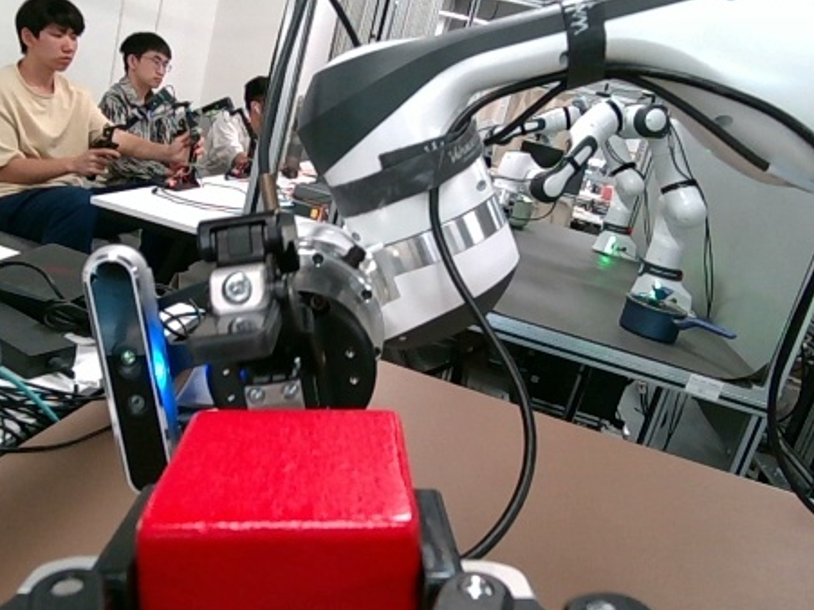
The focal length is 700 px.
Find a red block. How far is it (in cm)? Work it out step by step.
Location: (278, 533)
Opposite edges: (138, 547), (417, 547)
Apparent size = 417 - 138 = 279 px
Real size ≈ 4.6 cm
Depth = focal length * real size / apparent size = 700 * 4.6 / 279 = 11.5 cm
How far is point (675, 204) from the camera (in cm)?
231.7
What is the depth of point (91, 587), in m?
0.114
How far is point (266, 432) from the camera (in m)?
0.149
